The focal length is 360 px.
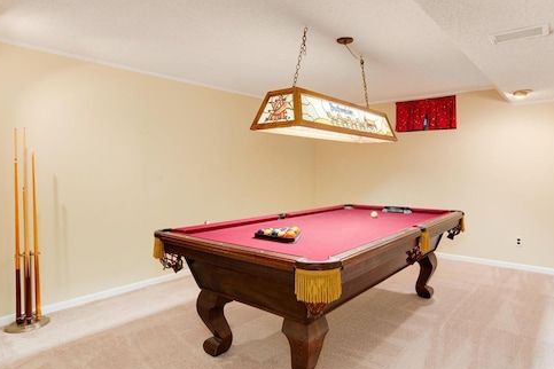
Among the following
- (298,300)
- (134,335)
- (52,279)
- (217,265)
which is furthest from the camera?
(52,279)

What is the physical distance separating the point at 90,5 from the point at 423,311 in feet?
11.6

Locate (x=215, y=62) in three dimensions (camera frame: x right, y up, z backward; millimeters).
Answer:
(-625, 1247, -3618)

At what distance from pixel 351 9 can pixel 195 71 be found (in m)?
2.17

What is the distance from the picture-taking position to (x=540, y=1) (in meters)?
1.76

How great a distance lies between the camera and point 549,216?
4.22 m

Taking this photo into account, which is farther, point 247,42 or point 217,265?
point 247,42

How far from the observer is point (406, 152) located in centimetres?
535

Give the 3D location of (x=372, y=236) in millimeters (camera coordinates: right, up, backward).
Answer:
(655, -355, -2423)

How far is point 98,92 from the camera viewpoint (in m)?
3.64

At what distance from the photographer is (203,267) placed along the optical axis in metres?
2.42

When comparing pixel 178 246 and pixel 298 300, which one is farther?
pixel 178 246

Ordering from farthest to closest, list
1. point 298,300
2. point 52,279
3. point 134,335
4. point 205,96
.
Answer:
1. point 205,96
2. point 52,279
3. point 134,335
4. point 298,300

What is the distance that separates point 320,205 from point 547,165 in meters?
3.41

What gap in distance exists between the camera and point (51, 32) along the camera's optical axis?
2901 millimetres

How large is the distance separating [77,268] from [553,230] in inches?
209

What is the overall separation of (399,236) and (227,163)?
3.02m

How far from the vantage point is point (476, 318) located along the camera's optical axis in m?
3.00

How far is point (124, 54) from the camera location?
3.41 metres

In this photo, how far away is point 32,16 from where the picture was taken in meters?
2.61

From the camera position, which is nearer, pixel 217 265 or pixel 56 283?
pixel 217 265

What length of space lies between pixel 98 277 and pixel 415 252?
303 centimetres

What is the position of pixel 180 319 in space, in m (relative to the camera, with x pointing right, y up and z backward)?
(-0.81, -1.14, -3.12)
